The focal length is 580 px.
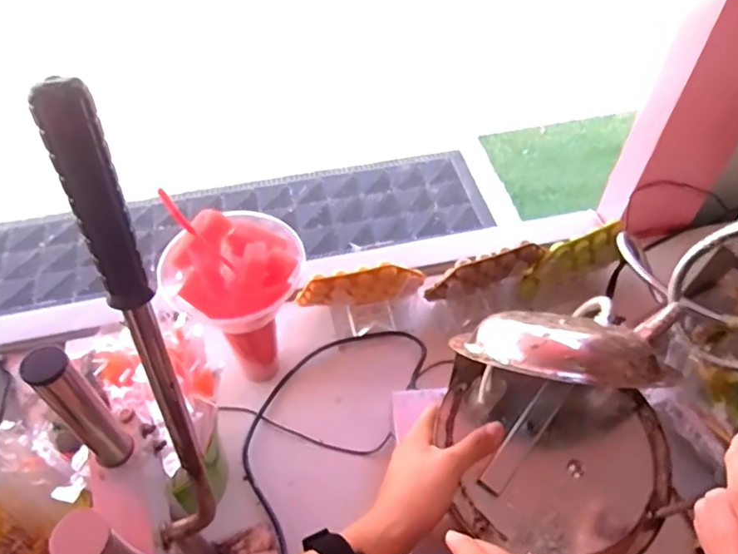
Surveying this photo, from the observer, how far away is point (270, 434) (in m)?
0.774

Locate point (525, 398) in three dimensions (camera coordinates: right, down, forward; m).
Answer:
(0.135, 0.105, 0.507)

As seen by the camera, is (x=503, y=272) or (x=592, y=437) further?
(x=503, y=272)

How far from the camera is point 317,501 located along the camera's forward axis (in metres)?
0.738

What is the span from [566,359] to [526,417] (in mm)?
82

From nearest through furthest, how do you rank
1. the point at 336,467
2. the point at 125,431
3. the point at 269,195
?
1. the point at 125,431
2. the point at 336,467
3. the point at 269,195

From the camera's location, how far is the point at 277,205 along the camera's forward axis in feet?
7.779

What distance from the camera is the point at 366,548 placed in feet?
1.389

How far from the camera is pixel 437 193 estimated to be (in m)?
2.458

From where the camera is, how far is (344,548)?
1.370 feet

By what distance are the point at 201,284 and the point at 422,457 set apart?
319mm

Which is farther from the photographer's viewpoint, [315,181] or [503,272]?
[315,181]

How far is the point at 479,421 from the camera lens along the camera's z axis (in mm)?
508

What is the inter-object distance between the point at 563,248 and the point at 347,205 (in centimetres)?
164.3

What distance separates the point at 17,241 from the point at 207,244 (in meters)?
1.912

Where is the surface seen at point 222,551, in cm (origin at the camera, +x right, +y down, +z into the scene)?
(-16.7, 31.2, 66.0)

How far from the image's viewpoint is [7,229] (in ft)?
7.327

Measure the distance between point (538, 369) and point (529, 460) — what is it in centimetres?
9.3

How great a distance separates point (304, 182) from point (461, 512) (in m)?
2.138

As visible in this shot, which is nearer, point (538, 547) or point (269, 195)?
point (538, 547)

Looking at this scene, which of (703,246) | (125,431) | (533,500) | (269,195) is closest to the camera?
(125,431)

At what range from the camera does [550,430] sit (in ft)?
1.644

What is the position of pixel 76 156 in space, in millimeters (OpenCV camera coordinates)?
(-132, -54, 261)
